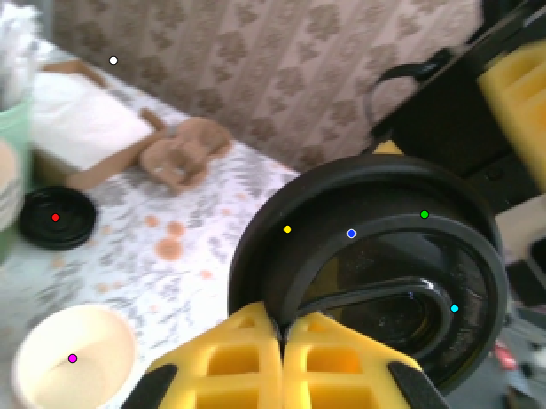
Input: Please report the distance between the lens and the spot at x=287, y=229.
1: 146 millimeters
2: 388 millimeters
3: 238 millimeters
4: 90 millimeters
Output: 4
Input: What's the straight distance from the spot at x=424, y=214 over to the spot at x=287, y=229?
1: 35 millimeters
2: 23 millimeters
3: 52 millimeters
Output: 1
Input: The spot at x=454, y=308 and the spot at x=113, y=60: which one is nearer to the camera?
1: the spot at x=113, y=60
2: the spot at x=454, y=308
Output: 2
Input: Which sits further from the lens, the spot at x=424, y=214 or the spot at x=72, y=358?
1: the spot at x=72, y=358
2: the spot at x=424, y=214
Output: 1
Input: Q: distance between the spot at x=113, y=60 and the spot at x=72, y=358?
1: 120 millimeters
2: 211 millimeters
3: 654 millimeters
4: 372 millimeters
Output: 3
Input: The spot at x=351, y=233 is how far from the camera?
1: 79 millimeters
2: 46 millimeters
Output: 1
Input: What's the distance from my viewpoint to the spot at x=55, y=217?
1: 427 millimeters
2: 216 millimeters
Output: 1
